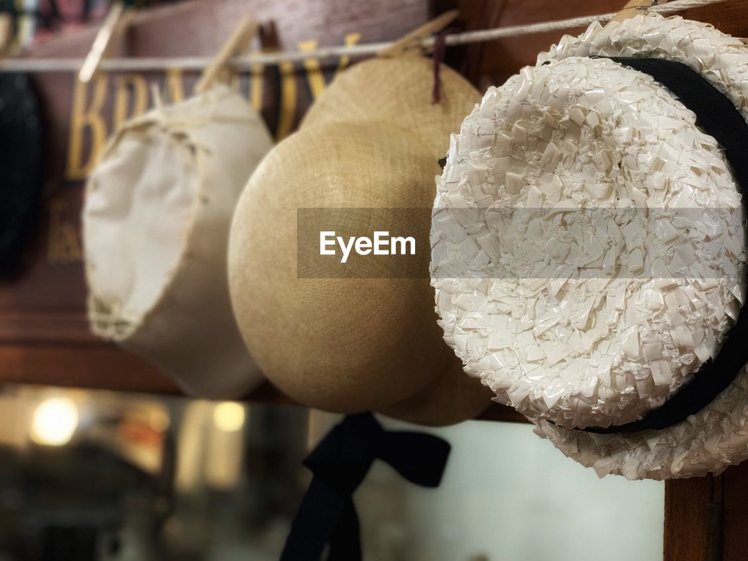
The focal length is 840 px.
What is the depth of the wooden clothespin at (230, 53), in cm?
86.8
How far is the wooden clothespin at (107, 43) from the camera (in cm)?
100.6
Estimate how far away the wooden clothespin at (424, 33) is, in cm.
73.6
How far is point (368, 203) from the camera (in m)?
0.636
